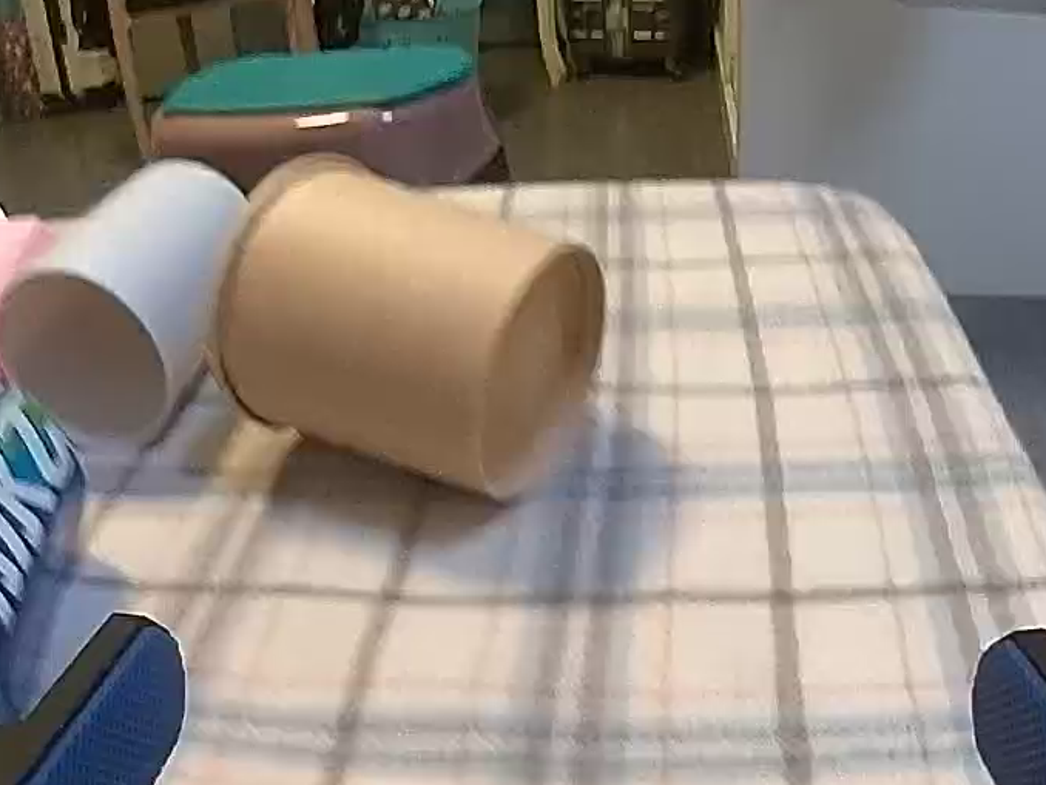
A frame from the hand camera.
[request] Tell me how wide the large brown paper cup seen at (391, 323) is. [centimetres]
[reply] 7.3 centimetres
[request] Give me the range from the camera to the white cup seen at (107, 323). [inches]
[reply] 10.8 inches
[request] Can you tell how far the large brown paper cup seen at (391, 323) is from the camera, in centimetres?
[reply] 23.7 centimetres
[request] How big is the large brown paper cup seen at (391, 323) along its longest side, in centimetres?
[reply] 11.2 centimetres
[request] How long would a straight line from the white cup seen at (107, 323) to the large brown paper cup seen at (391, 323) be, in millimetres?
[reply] 109 millimetres
